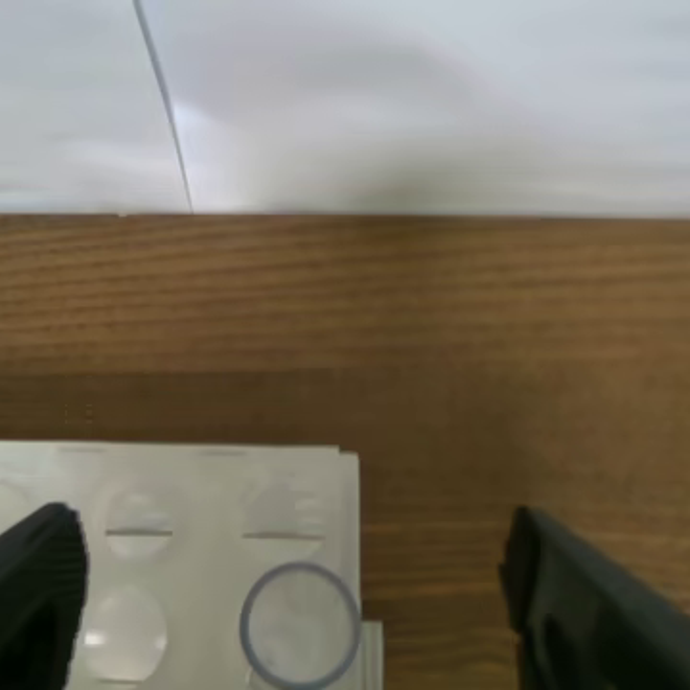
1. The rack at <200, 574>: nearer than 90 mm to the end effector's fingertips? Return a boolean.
true
